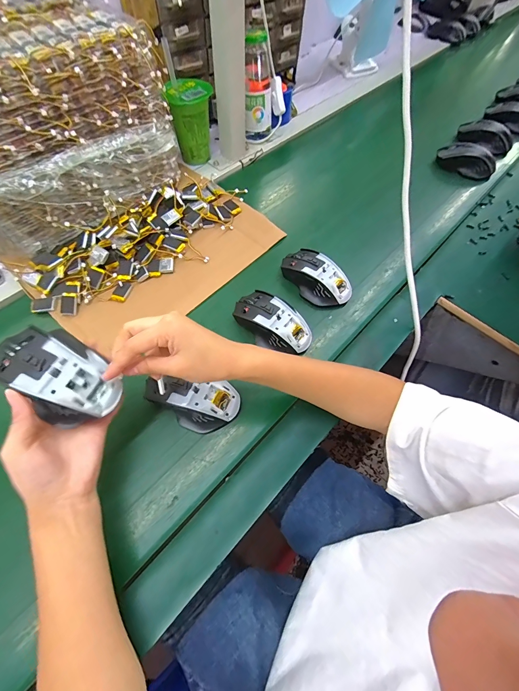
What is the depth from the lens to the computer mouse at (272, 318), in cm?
42.1
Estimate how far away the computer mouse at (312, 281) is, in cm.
46.5
